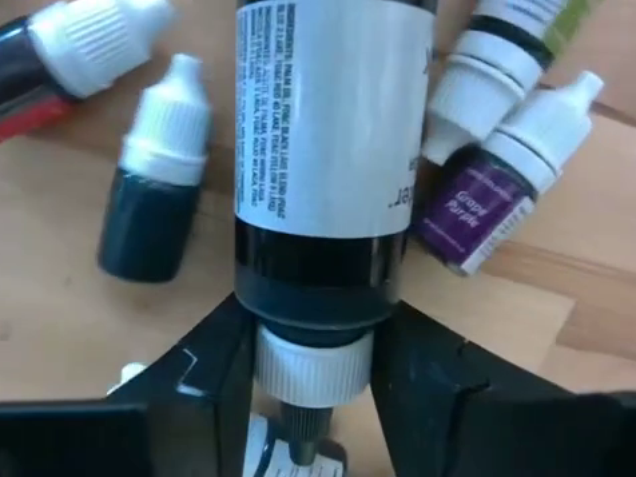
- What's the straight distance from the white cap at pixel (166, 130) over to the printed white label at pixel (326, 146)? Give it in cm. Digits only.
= 3.5
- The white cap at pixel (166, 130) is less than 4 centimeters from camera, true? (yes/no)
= no
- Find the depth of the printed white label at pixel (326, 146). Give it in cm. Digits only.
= 7.1
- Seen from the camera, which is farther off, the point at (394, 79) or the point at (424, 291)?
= point at (424, 291)
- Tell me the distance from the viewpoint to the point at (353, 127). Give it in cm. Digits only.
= 7.1
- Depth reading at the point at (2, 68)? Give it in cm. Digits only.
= 7.7
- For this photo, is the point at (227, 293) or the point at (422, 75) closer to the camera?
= point at (422, 75)
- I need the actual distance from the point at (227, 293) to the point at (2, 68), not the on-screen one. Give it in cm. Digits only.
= 6.9
